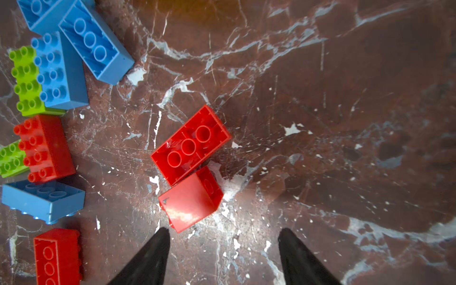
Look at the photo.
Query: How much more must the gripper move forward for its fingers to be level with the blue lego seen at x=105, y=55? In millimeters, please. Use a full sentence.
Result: Measured along the approach axis, the fingertips are short of the blue lego seen at x=105, y=55 by 97 millimeters.
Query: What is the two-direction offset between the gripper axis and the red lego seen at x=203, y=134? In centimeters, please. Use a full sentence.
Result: In the tool frame, pointing the fingers straight at the red lego seen at x=203, y=134 calls for a shift of 1.7 centimeters left and 3.5 centimeters up.
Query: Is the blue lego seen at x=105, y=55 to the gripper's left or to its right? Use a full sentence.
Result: To center on the blue lego seen at x=105, y=55, the arm must translate left.
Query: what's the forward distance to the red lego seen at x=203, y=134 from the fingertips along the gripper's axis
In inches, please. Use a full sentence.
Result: The approach-axis offset between the TCP and the red lego seen at x=203, y=134 is 2.3 inches.
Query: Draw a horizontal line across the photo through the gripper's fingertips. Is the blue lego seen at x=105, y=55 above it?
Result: Yes.
